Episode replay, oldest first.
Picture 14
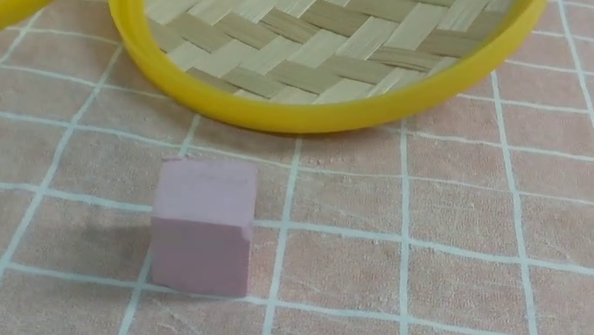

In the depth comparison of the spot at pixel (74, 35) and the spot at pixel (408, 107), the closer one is the spot at pixel (408, 107).
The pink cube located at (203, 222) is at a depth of 10.4 inches.
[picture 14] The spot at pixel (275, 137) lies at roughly 14.3 inches from the camera.
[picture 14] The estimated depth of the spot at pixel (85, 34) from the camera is 16.4 inches.
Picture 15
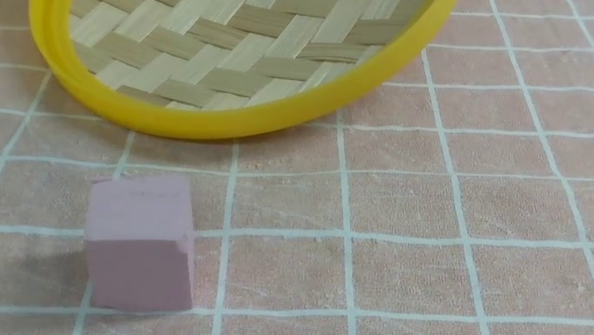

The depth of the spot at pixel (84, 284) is 11.5 inches.
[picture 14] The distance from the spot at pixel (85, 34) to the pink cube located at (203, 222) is 7.6 inches.
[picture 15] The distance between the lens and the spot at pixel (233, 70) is 15.5 inches.
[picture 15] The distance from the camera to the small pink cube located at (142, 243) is 10.4 inches.
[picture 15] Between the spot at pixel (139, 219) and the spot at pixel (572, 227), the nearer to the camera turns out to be the spot at pixel (139, 219).
